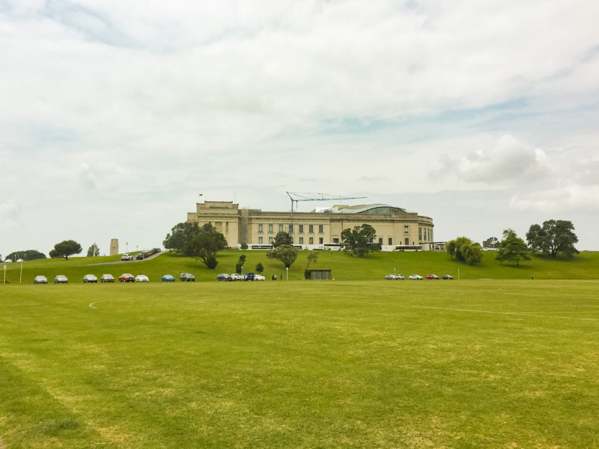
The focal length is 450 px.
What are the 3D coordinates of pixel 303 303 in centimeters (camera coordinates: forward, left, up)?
(3353, -29, -591)

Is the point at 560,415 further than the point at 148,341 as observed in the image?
No

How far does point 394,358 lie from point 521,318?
13.0 metres

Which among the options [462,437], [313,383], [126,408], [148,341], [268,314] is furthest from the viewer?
[268,314]

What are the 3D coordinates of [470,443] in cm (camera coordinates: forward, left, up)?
(750, -287, -368)

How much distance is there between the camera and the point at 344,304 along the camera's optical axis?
3197 centimetres

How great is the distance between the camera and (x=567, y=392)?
398 inches

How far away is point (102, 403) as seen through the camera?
382 inches

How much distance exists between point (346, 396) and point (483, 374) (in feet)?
13.7

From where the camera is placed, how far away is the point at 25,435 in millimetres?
8055

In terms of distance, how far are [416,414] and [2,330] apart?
1980 cm

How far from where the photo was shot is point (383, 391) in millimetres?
10312

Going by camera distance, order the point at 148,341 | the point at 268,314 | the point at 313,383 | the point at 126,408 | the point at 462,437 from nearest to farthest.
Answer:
the point at 462,437 < the point at 126,408 < the point at 313,383 < the point at 148,341 < the point at 268,314

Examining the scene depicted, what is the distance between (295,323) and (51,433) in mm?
14297

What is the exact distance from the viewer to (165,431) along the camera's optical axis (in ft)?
26.6

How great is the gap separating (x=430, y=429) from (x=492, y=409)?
183 cm

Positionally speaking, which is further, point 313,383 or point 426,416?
point 313,383

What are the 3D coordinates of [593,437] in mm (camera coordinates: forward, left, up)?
(7711, -5081, -3676)

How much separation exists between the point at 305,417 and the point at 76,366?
7.93 metres

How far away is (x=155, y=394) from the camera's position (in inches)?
405

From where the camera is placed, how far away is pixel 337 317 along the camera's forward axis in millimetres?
24375

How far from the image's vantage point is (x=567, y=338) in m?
17.0
